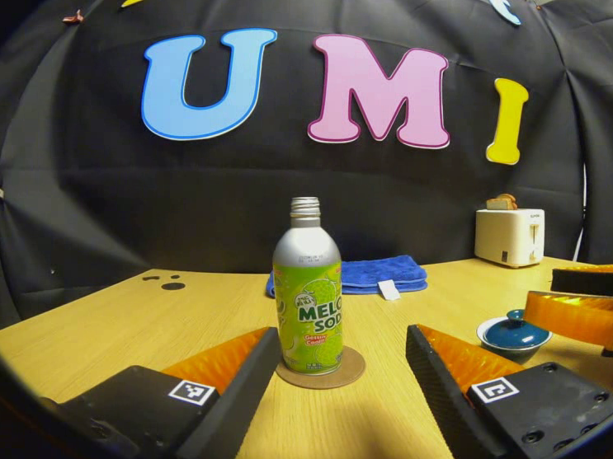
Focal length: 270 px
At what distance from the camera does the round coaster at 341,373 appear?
22.1 cm.

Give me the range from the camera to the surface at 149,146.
45.8 cm.

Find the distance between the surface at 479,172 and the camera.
53.0 cm.

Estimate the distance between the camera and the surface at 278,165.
48.6 cm.

